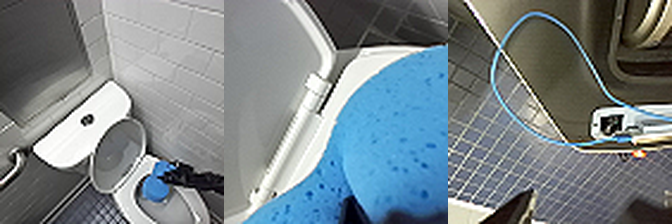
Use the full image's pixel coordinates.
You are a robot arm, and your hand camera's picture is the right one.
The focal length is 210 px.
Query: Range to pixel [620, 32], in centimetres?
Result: 28.5 centimetres
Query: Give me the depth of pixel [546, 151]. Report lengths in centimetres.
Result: 78.3 centimetres
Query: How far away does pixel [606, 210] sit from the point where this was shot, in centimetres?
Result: 102.1 centimetres
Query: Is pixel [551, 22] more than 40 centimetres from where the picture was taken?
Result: No
